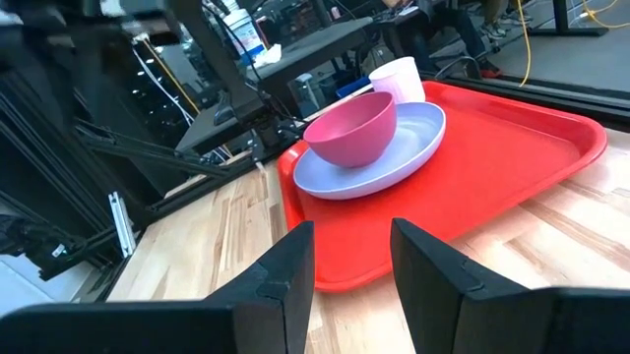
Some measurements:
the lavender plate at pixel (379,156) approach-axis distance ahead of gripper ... 36.1 centimetres.
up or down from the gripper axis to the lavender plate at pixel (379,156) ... Down.
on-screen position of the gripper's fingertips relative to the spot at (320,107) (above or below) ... Below.
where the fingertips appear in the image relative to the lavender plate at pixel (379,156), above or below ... Below.
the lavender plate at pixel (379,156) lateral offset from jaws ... 7.4 centimetres right.
